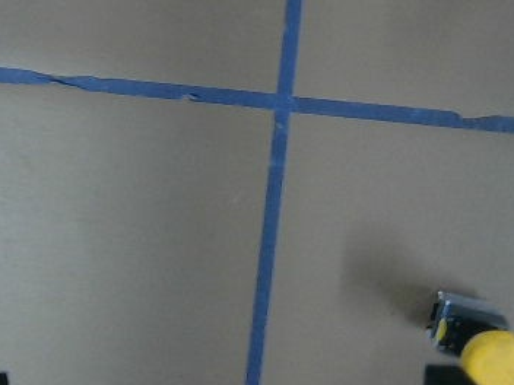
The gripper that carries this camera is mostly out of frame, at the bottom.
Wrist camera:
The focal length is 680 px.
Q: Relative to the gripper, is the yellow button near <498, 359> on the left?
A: No
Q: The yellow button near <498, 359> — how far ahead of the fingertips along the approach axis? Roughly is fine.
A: Around 22cm to go.
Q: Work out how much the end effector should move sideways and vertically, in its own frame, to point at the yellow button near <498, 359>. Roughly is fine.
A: It's 18cm to the right and 9cm down.
